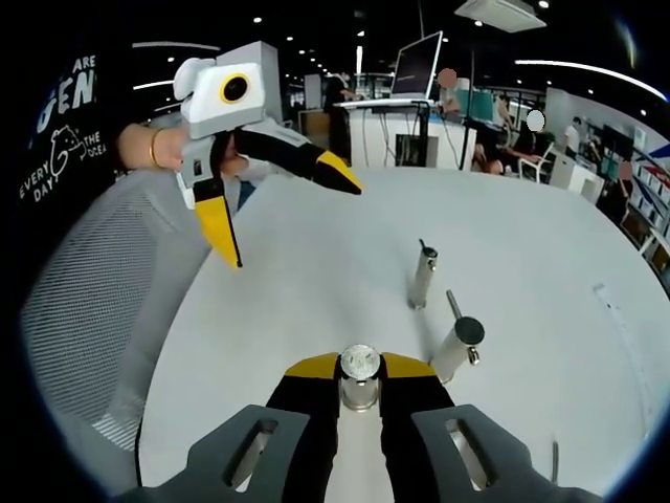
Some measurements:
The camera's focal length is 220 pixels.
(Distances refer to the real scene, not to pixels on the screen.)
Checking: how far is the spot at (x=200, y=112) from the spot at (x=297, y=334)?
7.8 inches
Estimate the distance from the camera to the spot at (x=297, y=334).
7.1 inches
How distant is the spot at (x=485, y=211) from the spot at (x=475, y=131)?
72.7 inches
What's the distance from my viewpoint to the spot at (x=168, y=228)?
9.3 inches
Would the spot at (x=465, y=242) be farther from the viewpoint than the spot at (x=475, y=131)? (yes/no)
no
